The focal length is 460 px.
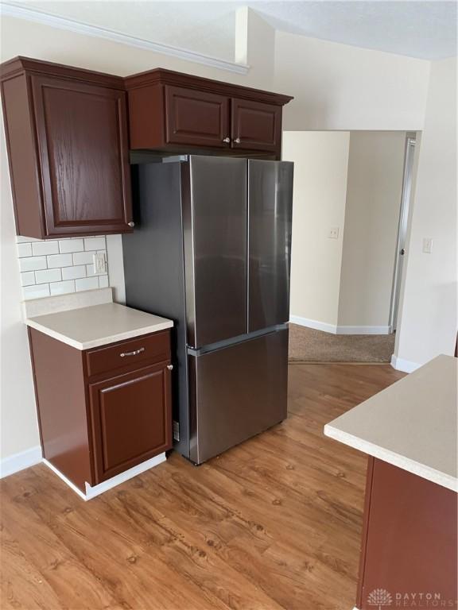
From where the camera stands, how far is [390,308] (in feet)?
16.6

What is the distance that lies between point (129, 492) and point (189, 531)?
446 millimetres

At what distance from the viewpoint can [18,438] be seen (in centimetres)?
258

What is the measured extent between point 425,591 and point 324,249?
13.2 ft

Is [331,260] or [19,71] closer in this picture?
[19,71]

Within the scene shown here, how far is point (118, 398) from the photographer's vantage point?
2318mm

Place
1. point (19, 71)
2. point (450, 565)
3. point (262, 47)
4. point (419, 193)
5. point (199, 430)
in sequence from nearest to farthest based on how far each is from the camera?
point (450, 565) → point (19, 71) → point (199, 430) → point (262, 47) → point (419, 193)

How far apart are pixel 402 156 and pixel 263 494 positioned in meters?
3.67

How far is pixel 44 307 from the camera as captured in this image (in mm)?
2529

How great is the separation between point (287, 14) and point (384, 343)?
3197 mm

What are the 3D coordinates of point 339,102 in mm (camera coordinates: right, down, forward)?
(861, -1589, 3596)

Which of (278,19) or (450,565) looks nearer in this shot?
(450,565)

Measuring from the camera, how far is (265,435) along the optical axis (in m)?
3.01

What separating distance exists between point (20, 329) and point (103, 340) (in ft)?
2.03

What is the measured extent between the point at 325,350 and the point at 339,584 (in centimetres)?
286

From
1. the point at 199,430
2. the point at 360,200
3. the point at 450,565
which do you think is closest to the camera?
the point at 450,565

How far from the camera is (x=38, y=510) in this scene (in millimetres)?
2291

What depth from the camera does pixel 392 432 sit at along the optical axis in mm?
1266

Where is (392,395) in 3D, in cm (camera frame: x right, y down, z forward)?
(53, 29, 149)

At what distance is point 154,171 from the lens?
2436 mm

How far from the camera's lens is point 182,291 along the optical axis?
244 cm

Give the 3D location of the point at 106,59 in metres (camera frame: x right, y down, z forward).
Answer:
(-0.67, -1.35, 2.53)

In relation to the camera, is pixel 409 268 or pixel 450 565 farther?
pixel 409 268
